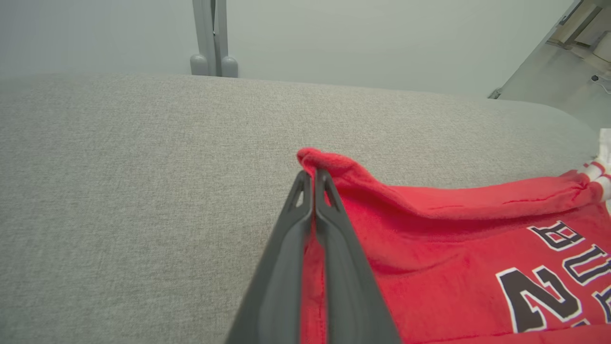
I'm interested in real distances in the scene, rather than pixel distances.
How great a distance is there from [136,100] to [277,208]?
18.3 centimetres

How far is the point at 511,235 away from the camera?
188 mm

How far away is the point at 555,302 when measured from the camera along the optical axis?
0.156 m

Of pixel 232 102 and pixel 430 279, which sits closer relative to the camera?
pixel 430 279

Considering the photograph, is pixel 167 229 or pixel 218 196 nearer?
pixel 167 229

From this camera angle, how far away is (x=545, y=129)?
0.362m

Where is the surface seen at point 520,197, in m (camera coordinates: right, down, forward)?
(0.187, 0.030, 0.197)

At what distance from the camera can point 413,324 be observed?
131 mm

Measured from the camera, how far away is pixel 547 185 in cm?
21.6

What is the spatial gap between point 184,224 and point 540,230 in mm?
292

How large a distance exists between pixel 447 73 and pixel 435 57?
0.085 meters

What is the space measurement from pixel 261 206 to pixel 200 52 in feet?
1.568

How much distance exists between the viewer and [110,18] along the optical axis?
16.41 inches

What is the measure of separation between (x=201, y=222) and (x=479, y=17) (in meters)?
0.775

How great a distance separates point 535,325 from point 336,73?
594 mm

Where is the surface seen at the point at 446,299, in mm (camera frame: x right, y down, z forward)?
(90, 87, 145)

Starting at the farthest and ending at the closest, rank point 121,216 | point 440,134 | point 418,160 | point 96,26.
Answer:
1. point 96,26
2. point 440,134
3. point 418,160
4. point 121,216

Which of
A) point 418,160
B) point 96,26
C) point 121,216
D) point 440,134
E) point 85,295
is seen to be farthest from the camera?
point 96,26

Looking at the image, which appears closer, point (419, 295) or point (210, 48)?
point (419, 295)

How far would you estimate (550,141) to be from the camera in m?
0.330

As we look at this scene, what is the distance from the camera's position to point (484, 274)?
0.527 ft

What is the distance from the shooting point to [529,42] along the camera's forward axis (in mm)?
649

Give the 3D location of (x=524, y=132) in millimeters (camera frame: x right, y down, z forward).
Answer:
(322, -46, 330)
